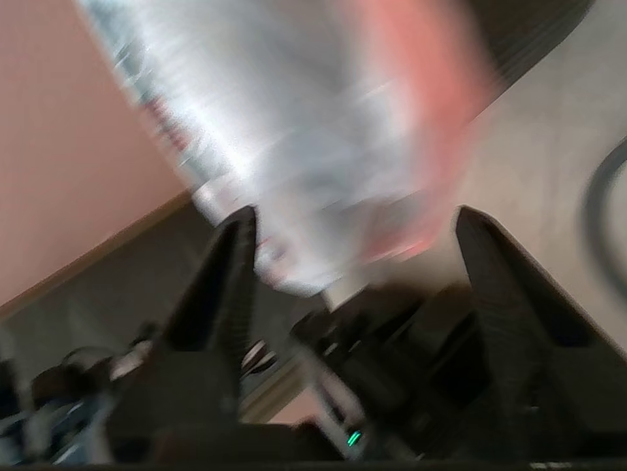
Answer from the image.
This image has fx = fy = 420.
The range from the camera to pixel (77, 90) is 26.4 inches.
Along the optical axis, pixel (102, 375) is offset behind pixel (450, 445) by 5.7 inches.
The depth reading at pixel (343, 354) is 22.5 inches.
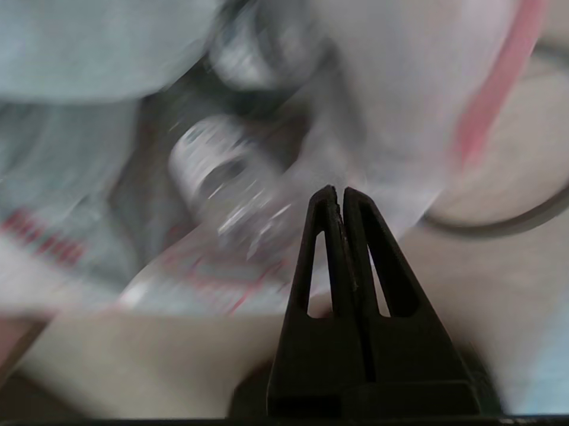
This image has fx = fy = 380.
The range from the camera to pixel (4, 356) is 24.7 inches.
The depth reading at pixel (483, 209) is 19.7 inches.
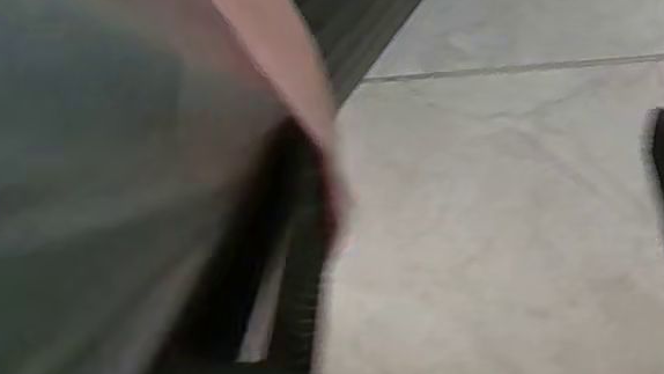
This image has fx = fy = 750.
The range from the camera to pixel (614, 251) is 13.7 inches.
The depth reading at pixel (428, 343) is 17.8 inches.
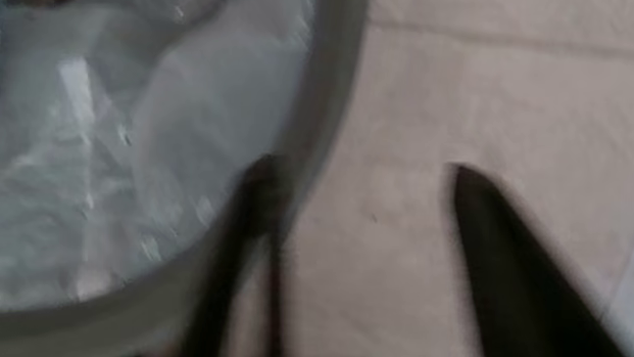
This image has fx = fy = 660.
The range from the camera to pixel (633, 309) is 20.3 inches.
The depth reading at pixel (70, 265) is 8.3 inches.
